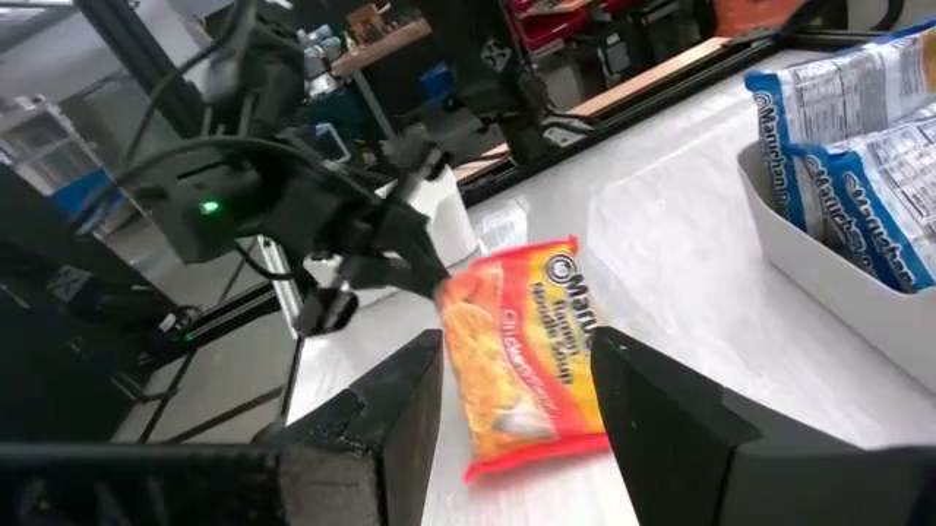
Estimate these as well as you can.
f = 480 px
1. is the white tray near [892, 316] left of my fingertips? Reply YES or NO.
NO
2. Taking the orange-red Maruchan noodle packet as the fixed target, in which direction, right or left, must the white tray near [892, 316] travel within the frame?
left
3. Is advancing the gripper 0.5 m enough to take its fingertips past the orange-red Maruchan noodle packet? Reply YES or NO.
YES
